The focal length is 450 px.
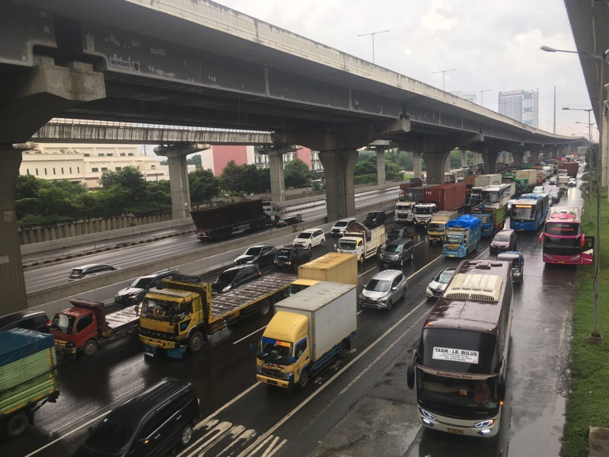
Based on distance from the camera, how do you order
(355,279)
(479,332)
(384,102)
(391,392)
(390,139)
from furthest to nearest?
(390,139) → (384,102) → (355,279) → (391,392) → (479,332)

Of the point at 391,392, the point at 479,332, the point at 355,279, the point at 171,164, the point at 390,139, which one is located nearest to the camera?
the point at 479,332

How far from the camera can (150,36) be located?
63.8 feet

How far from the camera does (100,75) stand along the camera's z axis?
17828 millimetres

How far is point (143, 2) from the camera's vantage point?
16359mm

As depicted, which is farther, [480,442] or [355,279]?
[355,279]

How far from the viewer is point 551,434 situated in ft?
36.7

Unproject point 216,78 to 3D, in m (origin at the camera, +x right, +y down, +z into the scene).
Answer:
(-4.48, -7.63, 23.05)

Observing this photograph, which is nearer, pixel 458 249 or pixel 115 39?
pixel 115 39

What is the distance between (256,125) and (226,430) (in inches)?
1277

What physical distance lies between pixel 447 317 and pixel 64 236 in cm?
5099

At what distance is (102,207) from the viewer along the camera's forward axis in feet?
191

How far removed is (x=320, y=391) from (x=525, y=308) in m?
12.0

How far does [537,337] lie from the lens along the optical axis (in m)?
17.5

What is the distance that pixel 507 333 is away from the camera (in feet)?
44.3

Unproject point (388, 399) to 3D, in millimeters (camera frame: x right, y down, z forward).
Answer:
(2497, 5072, 13414)

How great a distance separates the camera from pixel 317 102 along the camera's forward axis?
31.1m

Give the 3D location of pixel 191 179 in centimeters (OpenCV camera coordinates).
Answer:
(-1820, -790, 7275)

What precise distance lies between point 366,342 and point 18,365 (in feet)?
38.8

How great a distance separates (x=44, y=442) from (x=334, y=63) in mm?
24530

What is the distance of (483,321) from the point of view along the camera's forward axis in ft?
38.1

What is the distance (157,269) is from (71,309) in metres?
10.8
